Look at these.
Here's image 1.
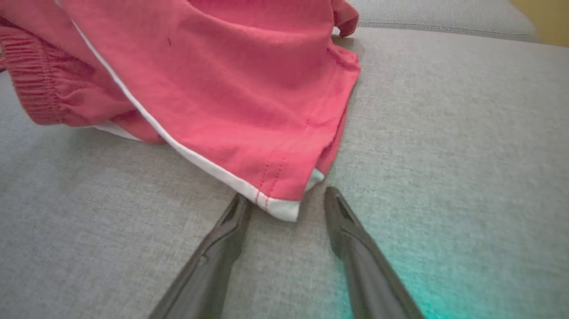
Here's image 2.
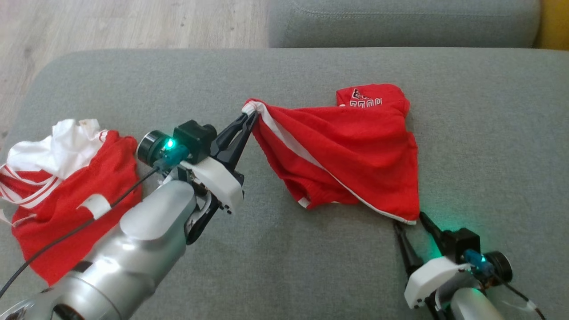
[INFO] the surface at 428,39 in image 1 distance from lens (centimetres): 20.9
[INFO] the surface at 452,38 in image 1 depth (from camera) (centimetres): 20.8
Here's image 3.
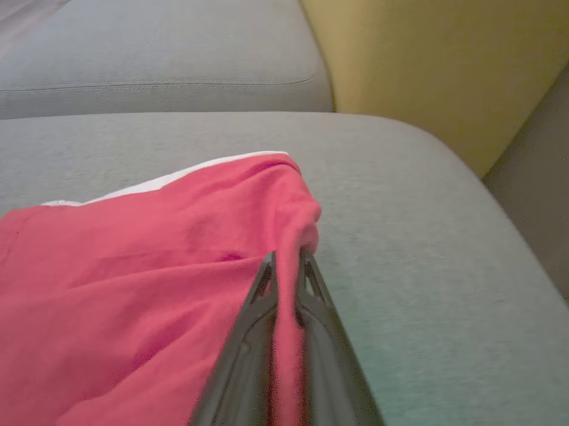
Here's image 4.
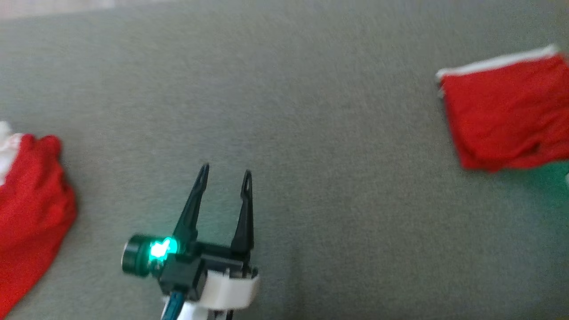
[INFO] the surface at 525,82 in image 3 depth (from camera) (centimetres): 41.3
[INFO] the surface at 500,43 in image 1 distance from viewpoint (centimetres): 20.3
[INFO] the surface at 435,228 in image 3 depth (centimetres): 22.7
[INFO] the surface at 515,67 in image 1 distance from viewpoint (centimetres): 17.4
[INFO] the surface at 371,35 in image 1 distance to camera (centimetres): 21.2
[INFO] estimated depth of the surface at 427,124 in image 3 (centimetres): 45.4
